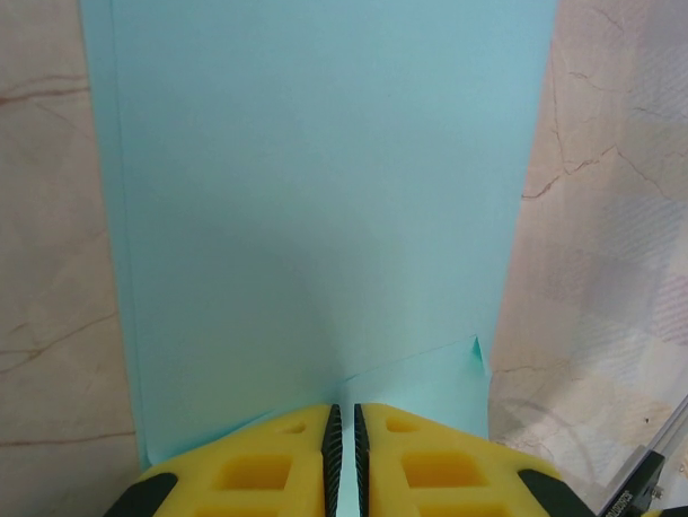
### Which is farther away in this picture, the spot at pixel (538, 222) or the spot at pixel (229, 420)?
the spot at pixel (538, 222)

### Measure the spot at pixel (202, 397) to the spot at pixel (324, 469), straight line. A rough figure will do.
2cm

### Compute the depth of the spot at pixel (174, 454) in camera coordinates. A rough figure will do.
7cm

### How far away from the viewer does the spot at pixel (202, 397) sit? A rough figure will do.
7cm

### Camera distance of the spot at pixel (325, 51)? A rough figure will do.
7cm

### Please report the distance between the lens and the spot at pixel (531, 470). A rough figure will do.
6cm

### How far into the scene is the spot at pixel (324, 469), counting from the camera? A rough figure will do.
7cm

